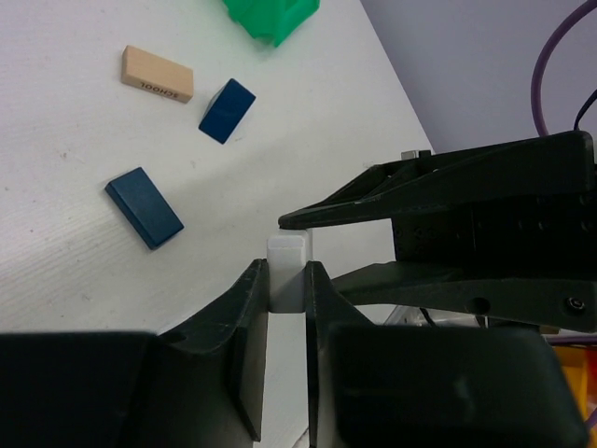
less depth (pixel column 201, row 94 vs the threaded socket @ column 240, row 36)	not in frame
real distance pixel column 435, row 291 to pixel column 94, row 322	0.225 metres
depth of pixel column 366, row 214	0.164 metres
pixel of the tan plank	column 157, row 74
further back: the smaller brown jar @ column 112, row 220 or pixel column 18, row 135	not in view
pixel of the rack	not in this picture
